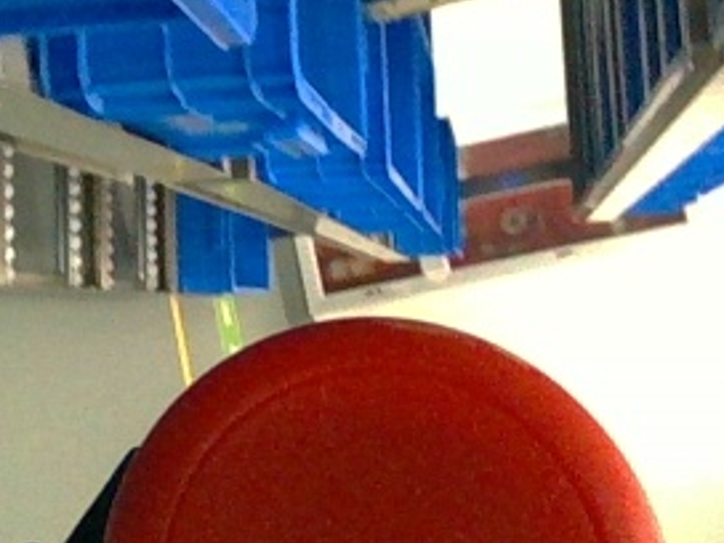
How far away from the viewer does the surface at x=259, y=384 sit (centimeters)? 7.5 cm
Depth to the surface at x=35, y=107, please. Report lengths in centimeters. 61.9 cm
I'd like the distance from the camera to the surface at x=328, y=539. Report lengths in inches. 2.9 in
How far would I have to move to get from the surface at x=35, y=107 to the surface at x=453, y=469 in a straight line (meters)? 0.592 m
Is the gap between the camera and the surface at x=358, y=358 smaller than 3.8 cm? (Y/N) N
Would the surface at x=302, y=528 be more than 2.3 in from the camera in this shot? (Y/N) Y
